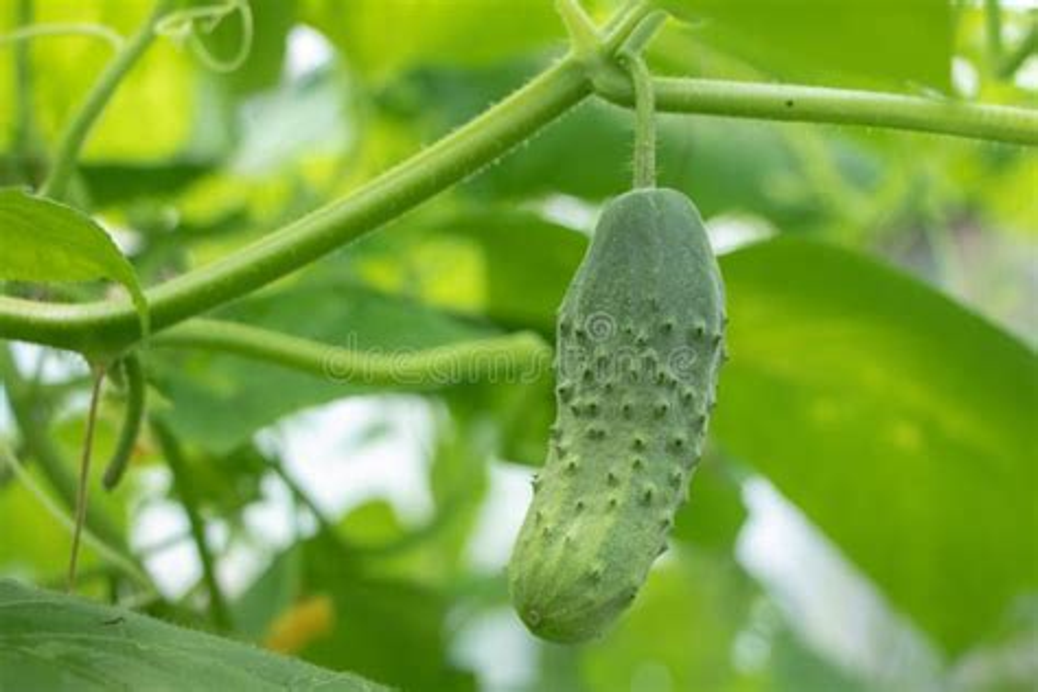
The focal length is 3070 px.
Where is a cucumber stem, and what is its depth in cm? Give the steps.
Pixel: (642, 121)
Opposite edges: (636, 53), (649, 187)
Apparent size = sqrt((649 - 636)**2 + (187 - 53)**2) = 135 px
Physical size ~ 2.9 cm
Distance = focal length * physical size / apparent size = 3070 * 2.9 / 135 = 65.9 cm
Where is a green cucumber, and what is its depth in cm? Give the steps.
Pixel: (623, 412)
Opposite edges: (566, 640), (675, 193)
Apparent size = sqrt((675 - 566)**2 + (640 - 193)**2) = 460 px
Physical size ~ 9.8 cm
Distance = focal length * physical size / apparent size = 3070 * 9.8 / 460 = 65.4 cm
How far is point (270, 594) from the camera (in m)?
0.984
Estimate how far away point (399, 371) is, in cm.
72.4
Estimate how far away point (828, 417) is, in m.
0.986
